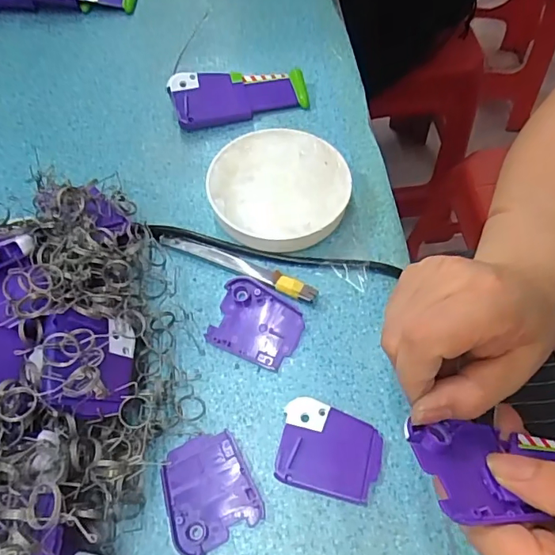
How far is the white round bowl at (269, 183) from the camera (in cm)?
37.3
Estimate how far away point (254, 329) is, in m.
0.330
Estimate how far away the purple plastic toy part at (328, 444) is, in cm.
29.7
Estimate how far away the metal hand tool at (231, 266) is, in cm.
35.2
